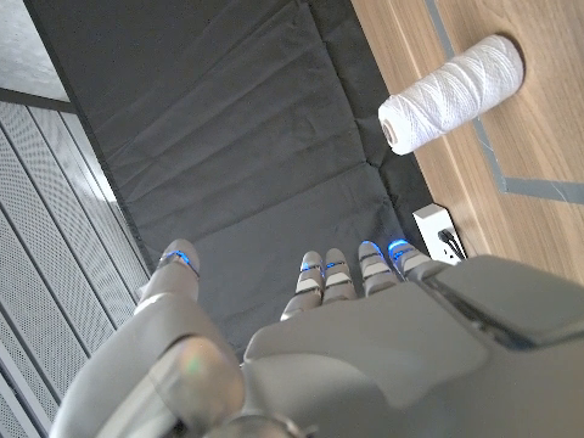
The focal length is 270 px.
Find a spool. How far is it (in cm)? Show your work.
Pixel: (450, 90)
Edges: (437, 70), (468, 121)
Apparent size = √((468 − 437)² + (121 − 70)²) = 60 px
Real size ≈ 4.8 cm
Depth = focal length × real size ÷ apparent size = 270 × 4.8 ÷ 60 = 21.6 cm
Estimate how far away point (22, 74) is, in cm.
146.9
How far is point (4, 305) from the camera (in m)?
1.099
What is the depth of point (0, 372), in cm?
100.4
